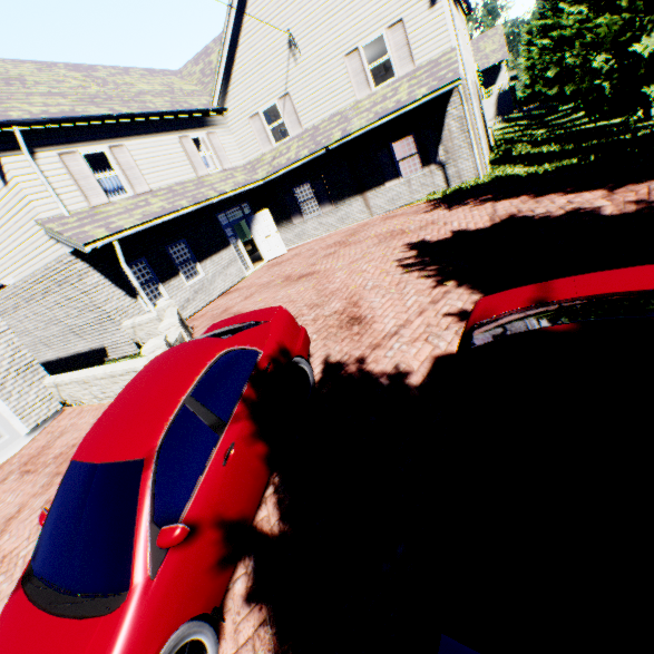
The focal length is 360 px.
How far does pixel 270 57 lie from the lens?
14607 mm

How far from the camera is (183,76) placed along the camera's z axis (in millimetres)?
20460

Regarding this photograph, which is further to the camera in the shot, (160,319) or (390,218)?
(390,218)

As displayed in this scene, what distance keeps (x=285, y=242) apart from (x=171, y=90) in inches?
341

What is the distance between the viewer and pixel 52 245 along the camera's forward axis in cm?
1011

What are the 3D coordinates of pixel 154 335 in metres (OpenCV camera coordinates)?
(-5.23, 0.27, 10.65)

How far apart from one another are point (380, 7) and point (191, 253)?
36.2ft

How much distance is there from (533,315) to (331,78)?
15.2m

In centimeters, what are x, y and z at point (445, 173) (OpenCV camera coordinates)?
(472, -616, 1440)

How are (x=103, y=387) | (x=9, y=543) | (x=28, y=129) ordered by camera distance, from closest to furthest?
1. (x=9, y=543)
2. (x=103, y=387)
3. (x=28, y=129)

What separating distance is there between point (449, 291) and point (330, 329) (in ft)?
6.87

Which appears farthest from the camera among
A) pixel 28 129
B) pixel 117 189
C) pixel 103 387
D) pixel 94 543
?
pixel 117 189

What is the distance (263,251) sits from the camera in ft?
57.1

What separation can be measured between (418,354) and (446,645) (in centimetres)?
376

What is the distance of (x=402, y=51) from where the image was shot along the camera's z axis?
12.9 m

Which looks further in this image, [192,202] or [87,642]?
[192,202]

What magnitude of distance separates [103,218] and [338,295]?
783 cm

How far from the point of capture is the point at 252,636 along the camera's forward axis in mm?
3022

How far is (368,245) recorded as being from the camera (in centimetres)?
1069

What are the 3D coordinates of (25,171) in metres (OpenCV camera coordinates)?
(-8.17, -4.21, 9.44)

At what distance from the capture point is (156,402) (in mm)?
3587

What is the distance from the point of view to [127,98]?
13.6 meters
